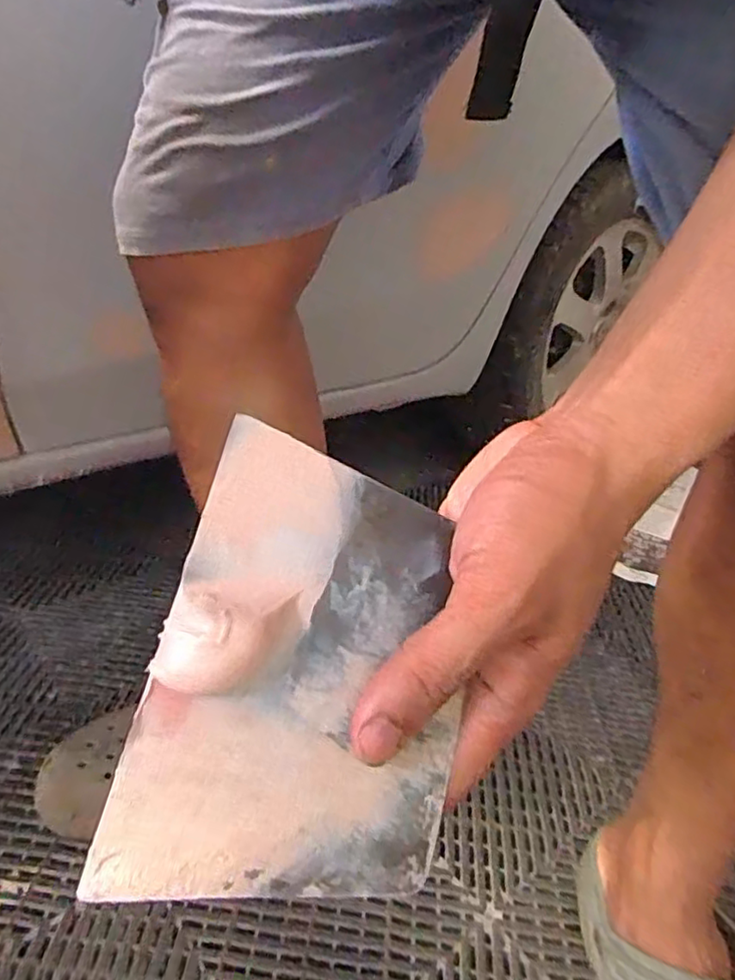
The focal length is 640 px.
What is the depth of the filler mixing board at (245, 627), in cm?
19.9
